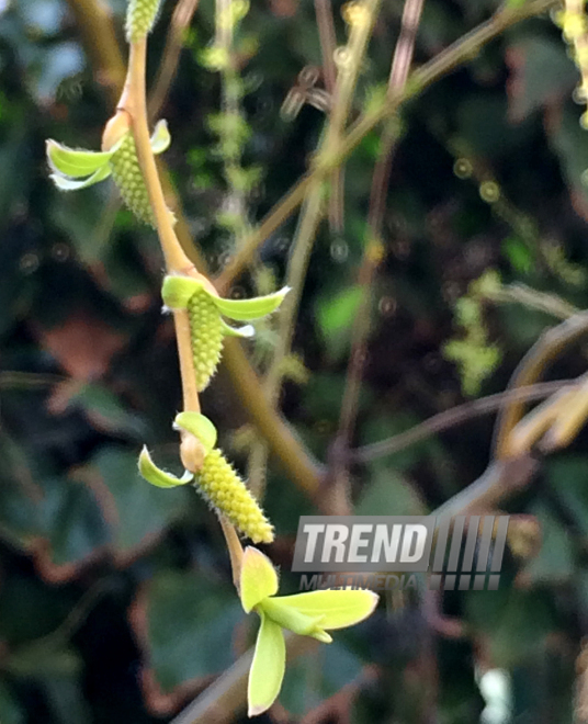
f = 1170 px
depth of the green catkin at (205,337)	187 mm
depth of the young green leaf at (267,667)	173 mm
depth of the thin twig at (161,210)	186 mm
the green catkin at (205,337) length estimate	16 mm
